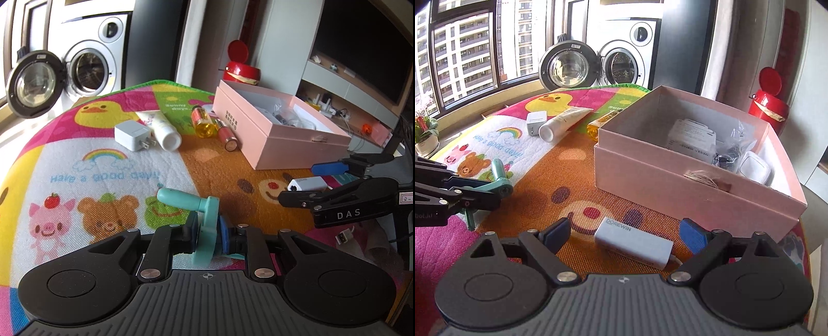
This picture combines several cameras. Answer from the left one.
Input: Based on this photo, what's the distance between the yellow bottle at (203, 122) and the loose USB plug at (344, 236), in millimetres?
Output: ~245 millimetres
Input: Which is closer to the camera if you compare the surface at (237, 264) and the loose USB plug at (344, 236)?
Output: the surface at (237, 264)
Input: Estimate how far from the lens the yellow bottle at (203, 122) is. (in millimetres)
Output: ~275 millimetres
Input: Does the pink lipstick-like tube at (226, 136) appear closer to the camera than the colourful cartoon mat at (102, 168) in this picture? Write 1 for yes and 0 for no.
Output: 0
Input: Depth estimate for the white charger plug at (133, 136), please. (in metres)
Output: ~0.220 metres
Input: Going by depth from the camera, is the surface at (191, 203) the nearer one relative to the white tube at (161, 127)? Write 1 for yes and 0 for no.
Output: 1
